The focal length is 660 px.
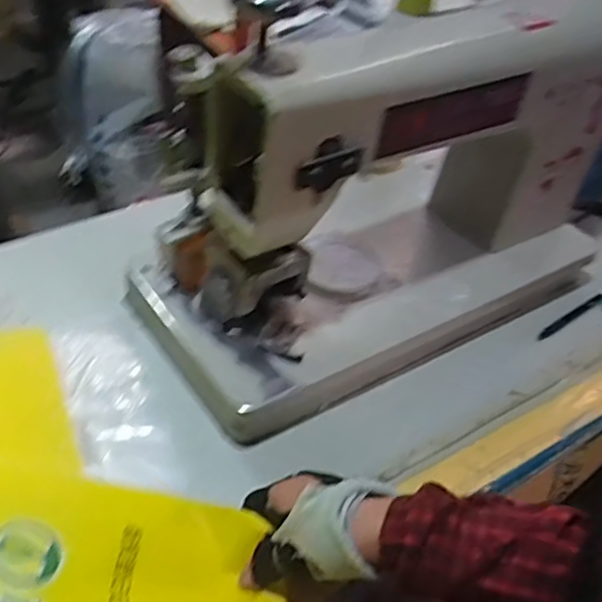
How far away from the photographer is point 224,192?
1.902 feet

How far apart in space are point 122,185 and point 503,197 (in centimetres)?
135.7

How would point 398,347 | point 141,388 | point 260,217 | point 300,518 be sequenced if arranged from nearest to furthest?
point 300,518 → point 260,217 → point 141,388 → point 398,347

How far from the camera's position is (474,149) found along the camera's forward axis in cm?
70.8

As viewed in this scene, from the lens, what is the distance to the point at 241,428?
23.21 inches

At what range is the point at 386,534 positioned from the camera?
17.30 inches

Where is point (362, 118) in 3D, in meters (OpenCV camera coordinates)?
(0.045, -0.139, 0.531)

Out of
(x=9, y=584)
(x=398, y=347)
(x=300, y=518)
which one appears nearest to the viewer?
(x=9, y=584)

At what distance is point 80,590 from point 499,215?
2.173ft

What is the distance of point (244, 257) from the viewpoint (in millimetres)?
581

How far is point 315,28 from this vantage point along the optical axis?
1.24m

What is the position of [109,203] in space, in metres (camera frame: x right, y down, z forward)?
(-0.572, -0.290, 1.963)

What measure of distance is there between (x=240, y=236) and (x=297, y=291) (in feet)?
0.34

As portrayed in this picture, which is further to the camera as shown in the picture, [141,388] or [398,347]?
[398,347]

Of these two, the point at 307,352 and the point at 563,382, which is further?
the point at 563,382

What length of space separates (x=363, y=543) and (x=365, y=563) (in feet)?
0.04

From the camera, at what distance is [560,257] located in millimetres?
792

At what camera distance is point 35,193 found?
80.11 inches

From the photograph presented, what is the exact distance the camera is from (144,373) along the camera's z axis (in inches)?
24.72

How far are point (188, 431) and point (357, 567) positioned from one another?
217 mm

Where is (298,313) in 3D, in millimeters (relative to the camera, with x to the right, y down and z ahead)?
(-4, 13, 658)

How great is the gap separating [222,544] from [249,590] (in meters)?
0.04
